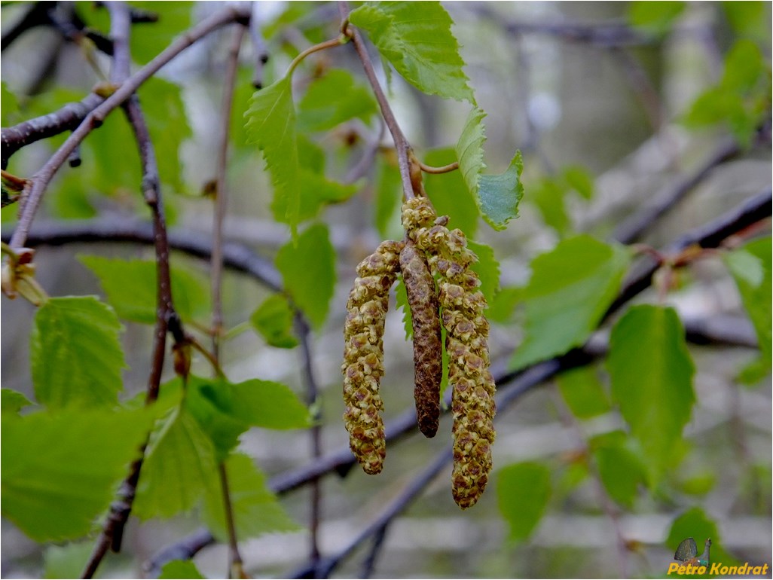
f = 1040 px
* **point x=285, y=119 range from camera:** 136 mm
* **depth to the green leaf @ x=652, y=380:** 204 mm
* **camera proximity point x=365, y=392 vs point x=202, y=475:** Point x=365, y=392
